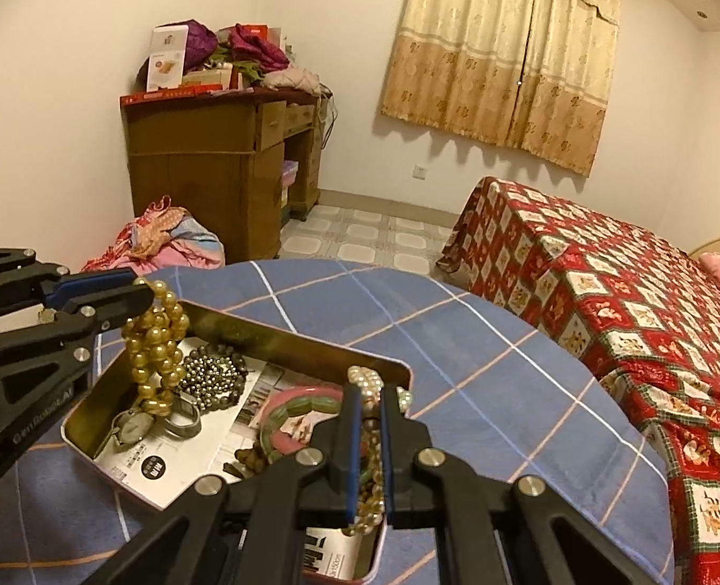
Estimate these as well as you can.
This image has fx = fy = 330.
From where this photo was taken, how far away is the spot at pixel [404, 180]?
~2.157 metres
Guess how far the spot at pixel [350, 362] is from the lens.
~0.233 metres
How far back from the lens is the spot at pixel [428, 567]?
~0.140 metres
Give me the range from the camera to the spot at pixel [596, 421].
~0.231 metres
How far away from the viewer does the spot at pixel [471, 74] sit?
~1.613 metres
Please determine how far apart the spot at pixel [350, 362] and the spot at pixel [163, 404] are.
~0.135 metres
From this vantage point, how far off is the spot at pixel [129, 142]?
~0.961 metres
